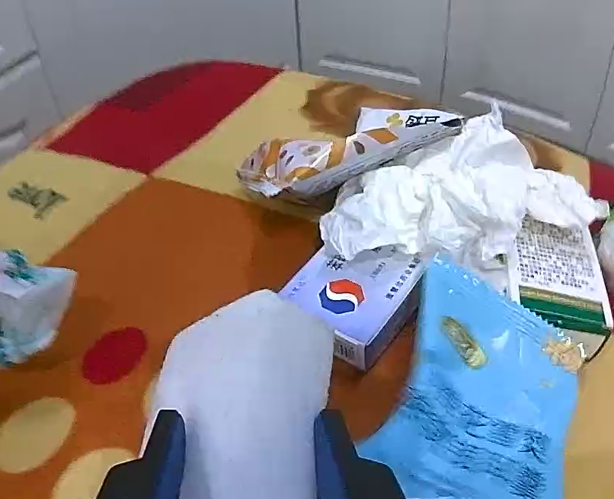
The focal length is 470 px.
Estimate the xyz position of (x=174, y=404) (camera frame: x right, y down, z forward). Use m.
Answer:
(-0.036, 0.042, 0.121)

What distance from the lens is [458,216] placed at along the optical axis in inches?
7.30

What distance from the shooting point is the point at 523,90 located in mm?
1180

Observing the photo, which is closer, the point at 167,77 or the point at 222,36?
the point at 167,77

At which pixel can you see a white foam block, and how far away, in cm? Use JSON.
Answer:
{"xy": [241, 452], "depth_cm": 10.5}

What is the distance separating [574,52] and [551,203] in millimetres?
1159

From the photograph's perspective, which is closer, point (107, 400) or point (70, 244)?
point (107, 400)

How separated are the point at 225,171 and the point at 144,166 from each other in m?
0.058

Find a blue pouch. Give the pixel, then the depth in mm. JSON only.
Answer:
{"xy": [485, 405], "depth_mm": 141}

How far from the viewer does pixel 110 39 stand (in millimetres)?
723

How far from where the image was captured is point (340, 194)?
222 millimetres

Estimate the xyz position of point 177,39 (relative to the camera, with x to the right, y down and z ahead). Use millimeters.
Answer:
(-252, -445, 890)

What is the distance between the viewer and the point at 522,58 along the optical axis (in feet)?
3.671

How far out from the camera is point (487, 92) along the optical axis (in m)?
1.243

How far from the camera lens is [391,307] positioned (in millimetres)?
184

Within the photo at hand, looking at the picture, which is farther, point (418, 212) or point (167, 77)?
point (167, 77)

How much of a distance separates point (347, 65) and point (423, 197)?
130.8cm

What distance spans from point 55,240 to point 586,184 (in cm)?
34.5

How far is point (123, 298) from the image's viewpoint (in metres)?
0.216
